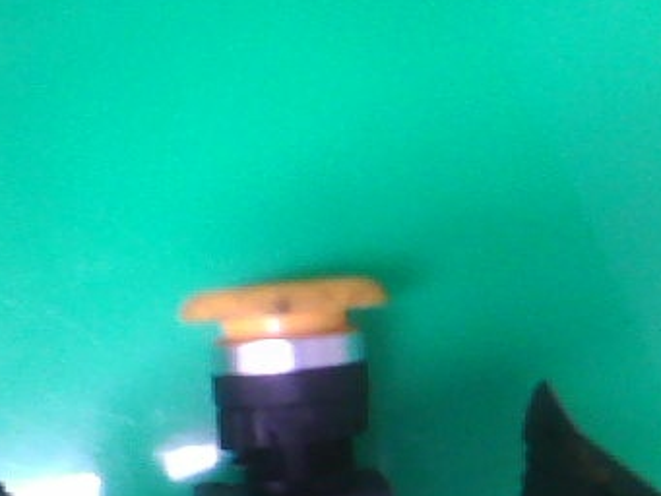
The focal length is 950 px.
What is the distance between the camera and the surface at (497, 183)? I need it in centimeters.
Answer: 21.2 centimetres
Compute the depth of the surface at (140, 239) in camera coordinates. I need it in centimeters.
Answer: 20.3 centimetres
Estimate depth: the surface at (340, 390). I need it in centimeters.
Answer: 17.6 centimetres
distance from the surface at (646, 413) to the surface at (140, 239)? I need it in centimeters.
Answer: 11.3 centimetres
Would you say the surface at (225, 8) lies more than 9 centimetres from where the camera is? (yes/no)
Answer: yes
